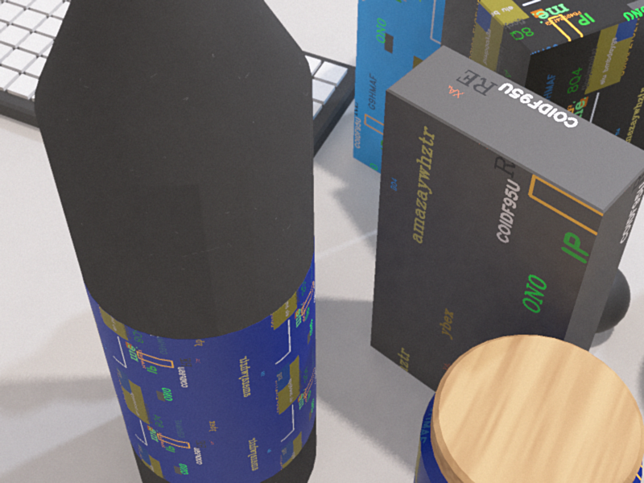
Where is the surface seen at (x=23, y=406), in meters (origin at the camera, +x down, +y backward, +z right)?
(0.084, -0.515, -0.151)

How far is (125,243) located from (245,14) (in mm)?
81

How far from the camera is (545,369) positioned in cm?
38.0

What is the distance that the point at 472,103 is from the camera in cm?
39.7

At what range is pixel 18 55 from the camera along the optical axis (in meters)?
0.669

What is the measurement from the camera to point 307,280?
0.375 meters

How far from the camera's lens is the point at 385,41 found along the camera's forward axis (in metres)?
0.545

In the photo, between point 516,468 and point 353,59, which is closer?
point 516,468

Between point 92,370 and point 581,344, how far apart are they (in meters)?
0.248

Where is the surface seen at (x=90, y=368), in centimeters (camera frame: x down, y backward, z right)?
(6.6, -53.0, -12.1)

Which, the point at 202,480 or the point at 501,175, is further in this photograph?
the point at 202,480

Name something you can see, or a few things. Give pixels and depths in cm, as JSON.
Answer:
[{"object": "box", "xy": [493, 216], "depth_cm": 40.4}]

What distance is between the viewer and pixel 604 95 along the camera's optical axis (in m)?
0.482

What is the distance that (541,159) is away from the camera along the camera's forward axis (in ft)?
1.236

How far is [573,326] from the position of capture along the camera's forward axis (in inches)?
16.55

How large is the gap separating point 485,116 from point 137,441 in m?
0.201

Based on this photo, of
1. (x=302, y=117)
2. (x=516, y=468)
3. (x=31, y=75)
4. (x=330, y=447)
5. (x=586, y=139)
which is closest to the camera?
(x=302, y=117)

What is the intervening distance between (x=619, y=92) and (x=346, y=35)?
0.870 ft
